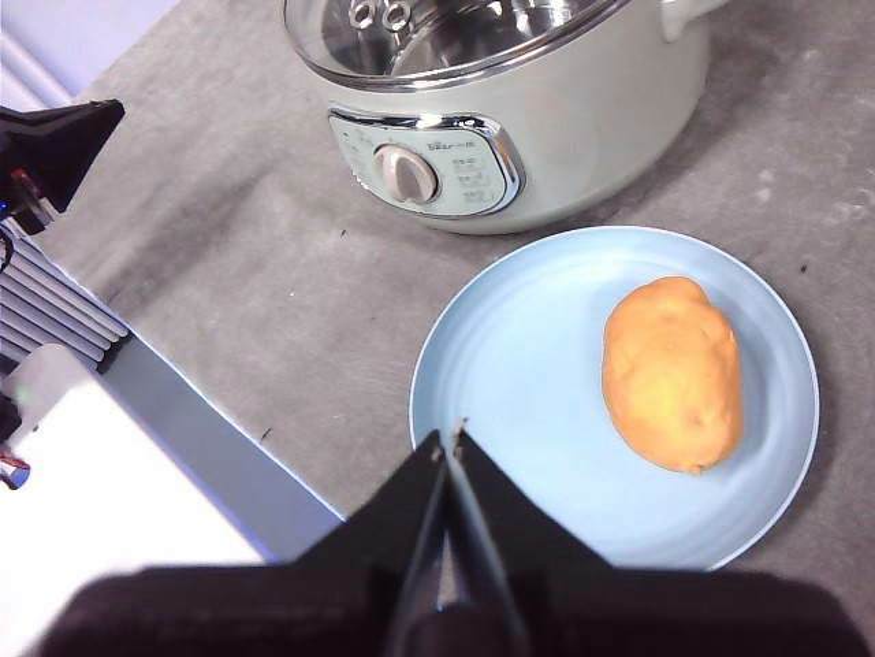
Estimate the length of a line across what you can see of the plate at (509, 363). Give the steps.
Actual size ≈ 19.7 cm
Opposite edges: (468, 285), (798, 486)
Size in pixels = √((798 − 468)² + (486 − 285)²) = 386 px
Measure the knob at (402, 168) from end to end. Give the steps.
Actual size ≈ 3.8 cm
Opposite edges: (388, 144), (423, 201)
Size in pixels = √((423 − 388)² + (201 − 144)²) = 67 px
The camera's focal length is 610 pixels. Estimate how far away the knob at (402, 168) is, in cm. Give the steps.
Distance = focal length × actual size / size in pixels = 610 × 3.8 / 67 = 34.6 cm
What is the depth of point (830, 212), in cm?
34.4
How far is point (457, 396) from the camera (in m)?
0.355
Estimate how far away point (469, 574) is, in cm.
9.8
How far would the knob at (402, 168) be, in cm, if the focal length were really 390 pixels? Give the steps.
Distance = focal length × actual size / size in pixels = 390 × 3.8 / 67 = 22.1 cm
